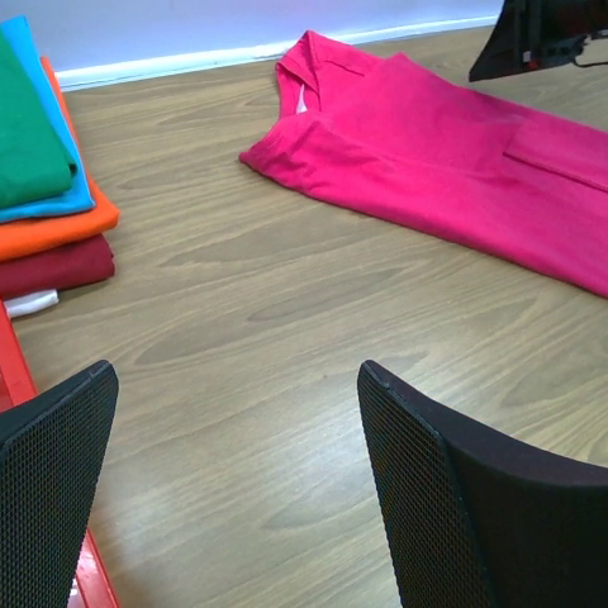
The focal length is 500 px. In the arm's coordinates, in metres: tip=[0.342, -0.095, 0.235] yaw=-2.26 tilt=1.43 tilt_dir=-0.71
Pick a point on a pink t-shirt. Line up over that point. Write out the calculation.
Pink t-shirt: at (376, 138)
Where the gripper would land: (204, 505)
Offset right in the image ≈ 0.160 m
Offset up in the image ≈ 0.362 m
Image right, in the arm's axes = (cos(yaw), sin(yaw)) = (cos(-2.26), sin(-2.26)) = (-0.636, -0.772)
Image up, in the arm's axes = (-sin(yaw), cos(yaw)) = (0.772, -0.636)
Move = offset right * image right + offset up * image up = 0.160 * (-0.636, -0.772) + 0.362 * (0.772, -0.636) = (0.178, -0.354) m
New position = tip + move = (0.342, -0.095) + (0.178, -0.354) = (0.520, -0.449) m
Distance to move = sqrt(0.178^2 + (-0.354)^2) = 0.396 m
Lined up to begin with (within 0.02 m)? 0.396 >= 0.02, so no
